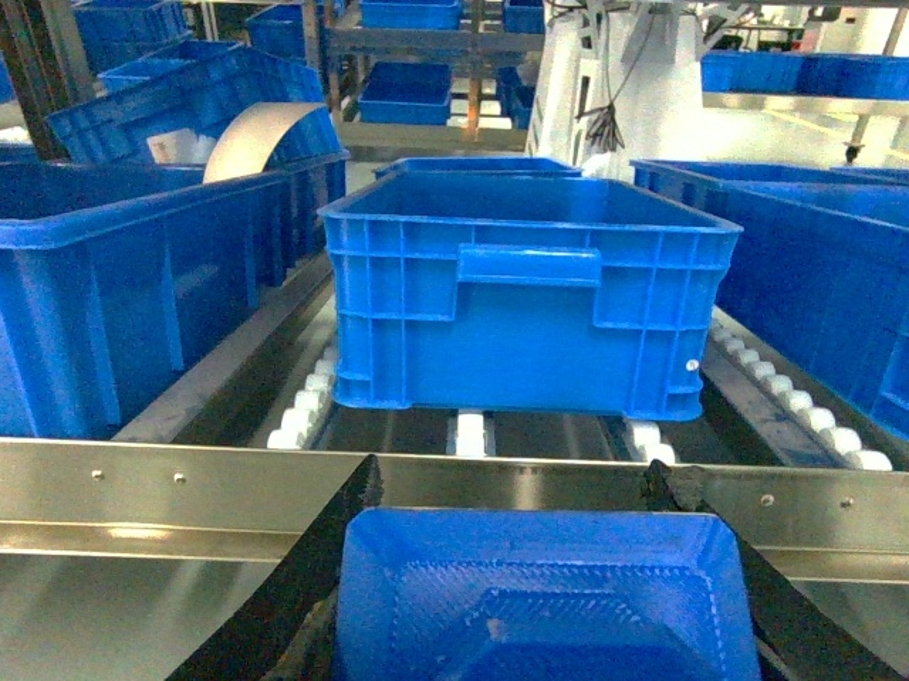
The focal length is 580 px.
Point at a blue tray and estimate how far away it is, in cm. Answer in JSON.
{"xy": [452, 595], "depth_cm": 5.9}
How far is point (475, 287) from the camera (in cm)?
43.6
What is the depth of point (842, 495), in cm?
40.8
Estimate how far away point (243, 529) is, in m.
0.405
